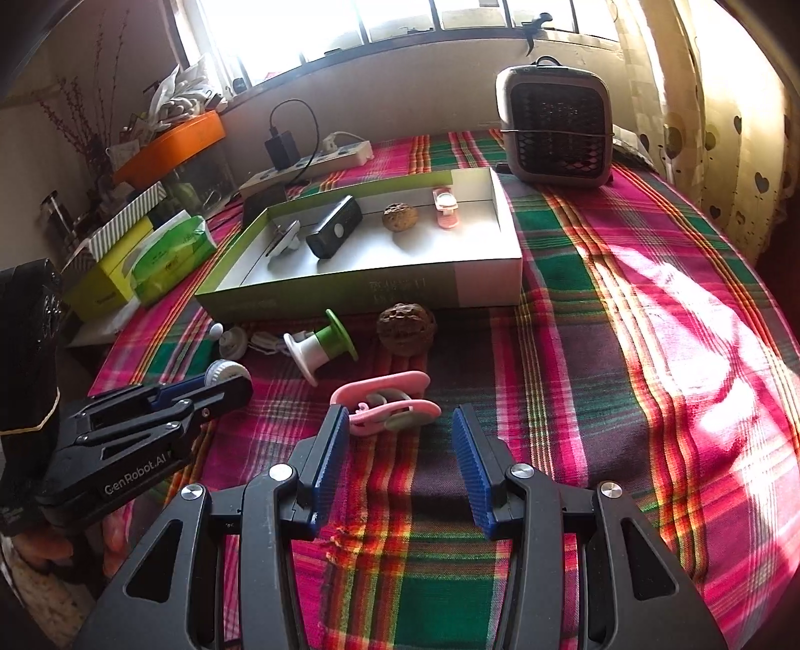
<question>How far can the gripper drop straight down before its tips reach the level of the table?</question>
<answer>0.6 inches</answer>
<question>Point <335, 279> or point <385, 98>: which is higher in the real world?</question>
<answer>point <385, 98></answer>
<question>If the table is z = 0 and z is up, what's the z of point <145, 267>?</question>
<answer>1.8 inches</answer>
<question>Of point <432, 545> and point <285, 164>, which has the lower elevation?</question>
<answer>point <432, 545></answer>
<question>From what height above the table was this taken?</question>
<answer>5.3 inches</answer>
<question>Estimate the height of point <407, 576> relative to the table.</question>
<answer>0.0 inches</answer>
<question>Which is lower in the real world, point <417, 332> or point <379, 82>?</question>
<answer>point <417, 332></answer>
